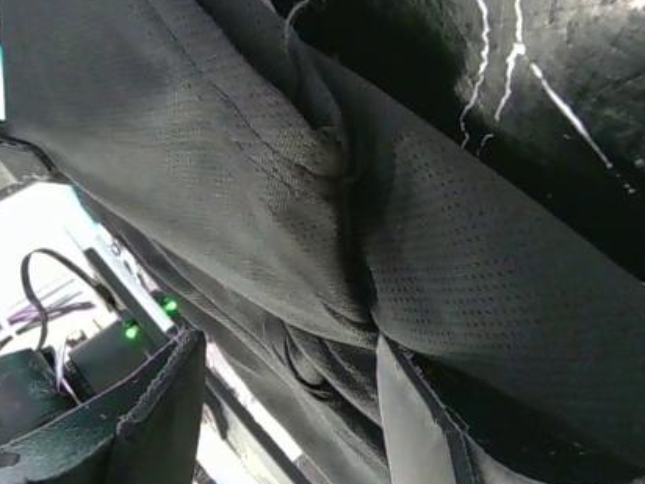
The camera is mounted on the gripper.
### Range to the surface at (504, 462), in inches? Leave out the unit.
2.7

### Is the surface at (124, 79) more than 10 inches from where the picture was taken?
No

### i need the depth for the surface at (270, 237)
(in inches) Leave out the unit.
5.5

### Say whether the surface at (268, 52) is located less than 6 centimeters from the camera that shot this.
No

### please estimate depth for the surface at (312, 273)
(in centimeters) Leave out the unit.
13.4

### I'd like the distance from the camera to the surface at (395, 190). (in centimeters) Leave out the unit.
11.0

